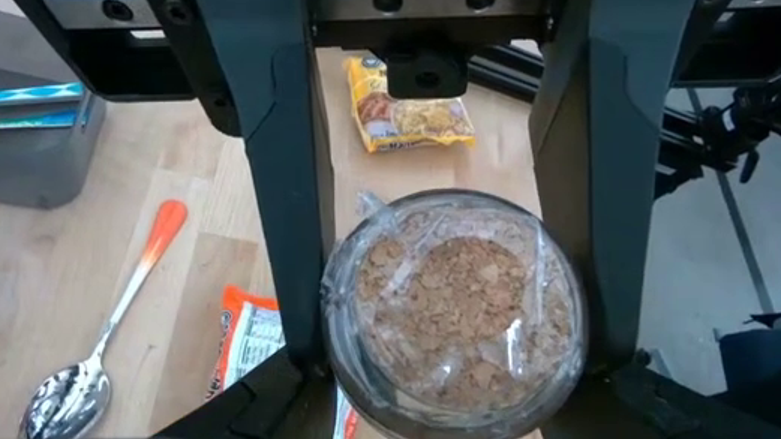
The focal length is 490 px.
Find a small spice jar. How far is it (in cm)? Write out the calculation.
Pixel: (454, 303)
Endpoints: (328, 327), (583, 312)
Size in the image = √((583 − 328)² + (327 − 312)²) = 255 px
Physical size ≈ 3.6 cm
Depth = focal length × physical size / size in the image = 490 × 3.6 / 255 = 6.9 cm
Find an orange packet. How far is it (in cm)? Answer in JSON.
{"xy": [254, 340], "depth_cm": 33.0}
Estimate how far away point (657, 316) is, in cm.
174.0
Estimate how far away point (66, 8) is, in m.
0.106
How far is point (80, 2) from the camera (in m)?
0.105
